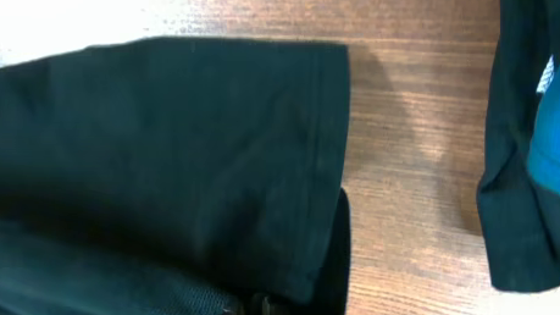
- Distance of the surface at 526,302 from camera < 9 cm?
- no
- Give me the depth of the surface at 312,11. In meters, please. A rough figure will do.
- 0.21 m
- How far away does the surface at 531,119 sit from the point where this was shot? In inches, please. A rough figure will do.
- 7 in
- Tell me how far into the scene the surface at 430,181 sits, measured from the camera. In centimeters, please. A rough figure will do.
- 21 cm
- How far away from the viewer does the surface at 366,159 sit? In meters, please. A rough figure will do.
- 0.22 m
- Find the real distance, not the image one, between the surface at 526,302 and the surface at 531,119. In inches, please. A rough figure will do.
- 4 in
